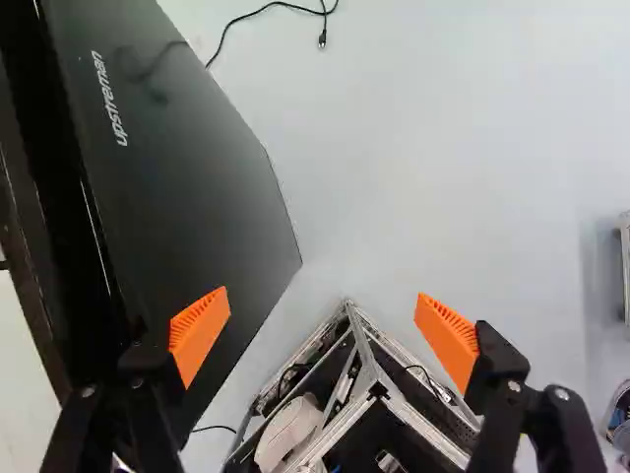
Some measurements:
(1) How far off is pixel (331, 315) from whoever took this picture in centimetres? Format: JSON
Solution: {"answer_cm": 90.5}
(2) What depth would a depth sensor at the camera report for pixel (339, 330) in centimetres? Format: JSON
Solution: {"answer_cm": 82.6}
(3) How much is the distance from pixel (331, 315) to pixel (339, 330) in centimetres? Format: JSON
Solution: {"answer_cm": 8.8}
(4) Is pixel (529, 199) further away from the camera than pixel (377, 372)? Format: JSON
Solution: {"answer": true}
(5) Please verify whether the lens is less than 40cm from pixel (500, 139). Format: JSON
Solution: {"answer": false}
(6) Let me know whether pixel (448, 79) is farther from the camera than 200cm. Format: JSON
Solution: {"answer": false}
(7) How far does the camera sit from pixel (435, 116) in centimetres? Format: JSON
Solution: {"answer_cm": 90.2}
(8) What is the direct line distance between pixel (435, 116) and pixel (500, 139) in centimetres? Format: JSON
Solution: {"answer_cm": 27.0}
